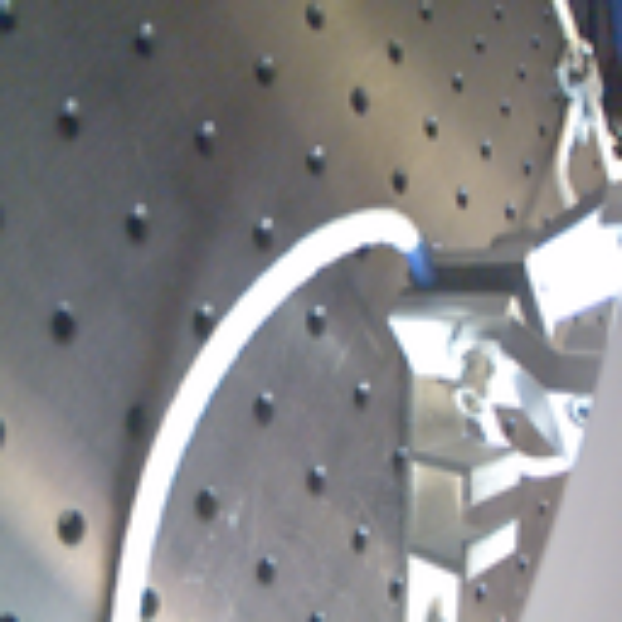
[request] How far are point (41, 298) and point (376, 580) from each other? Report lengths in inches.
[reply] 4.8
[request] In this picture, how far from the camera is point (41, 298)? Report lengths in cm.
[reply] 10.7
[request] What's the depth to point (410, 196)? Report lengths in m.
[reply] 0.177
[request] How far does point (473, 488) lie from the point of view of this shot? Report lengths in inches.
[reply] 5.8
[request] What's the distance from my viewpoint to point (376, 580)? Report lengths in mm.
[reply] 164
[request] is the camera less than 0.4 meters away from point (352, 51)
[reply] yes
